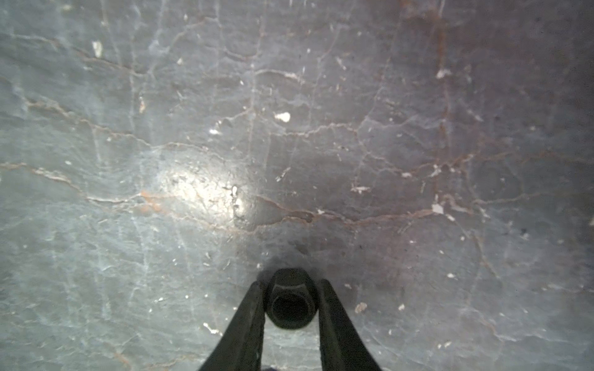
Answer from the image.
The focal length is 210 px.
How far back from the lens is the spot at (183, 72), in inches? 3.0 in
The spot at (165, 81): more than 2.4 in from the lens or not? Yep
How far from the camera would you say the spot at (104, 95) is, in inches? 3.1 in
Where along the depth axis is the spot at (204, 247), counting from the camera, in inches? 3.7 in
